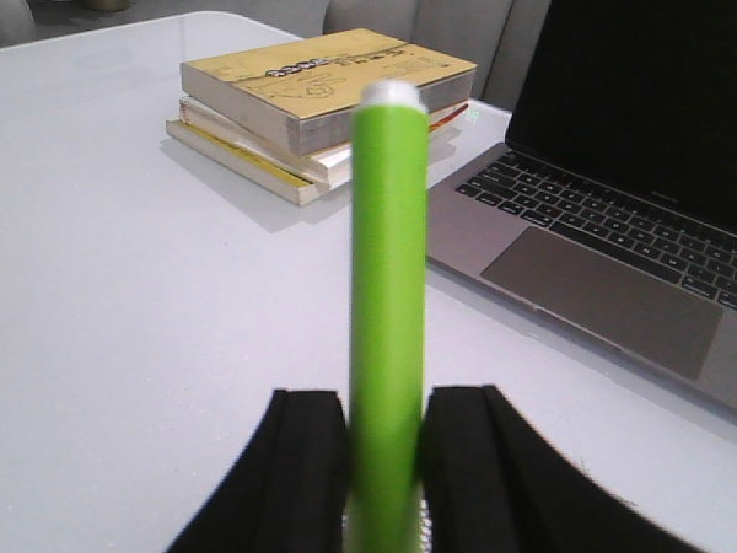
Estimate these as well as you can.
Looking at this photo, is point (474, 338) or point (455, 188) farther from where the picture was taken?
point (455, 188)
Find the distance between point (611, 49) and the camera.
49.0 cm
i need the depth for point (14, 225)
39.5 cm
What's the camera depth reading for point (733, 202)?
47.6 cm
